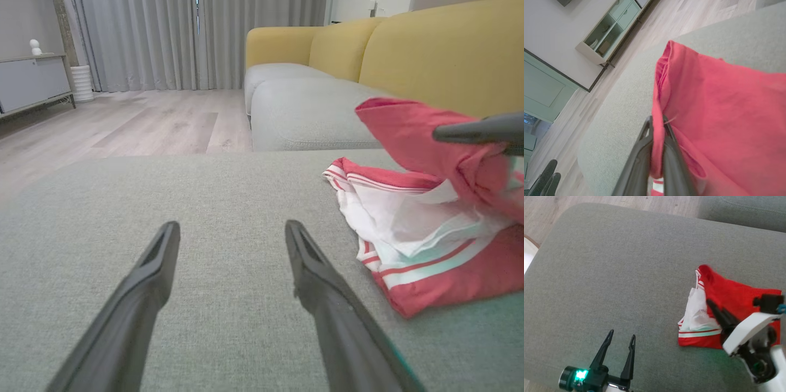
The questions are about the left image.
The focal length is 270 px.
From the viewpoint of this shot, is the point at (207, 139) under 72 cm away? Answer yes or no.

no

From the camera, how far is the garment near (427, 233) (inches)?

around 8.8 in

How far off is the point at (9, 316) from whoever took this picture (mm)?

around 166 mm

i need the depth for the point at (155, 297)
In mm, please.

around 73 mm

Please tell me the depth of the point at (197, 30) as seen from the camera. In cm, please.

around 320.9 cm

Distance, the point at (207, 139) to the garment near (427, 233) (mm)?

around 1581 mm

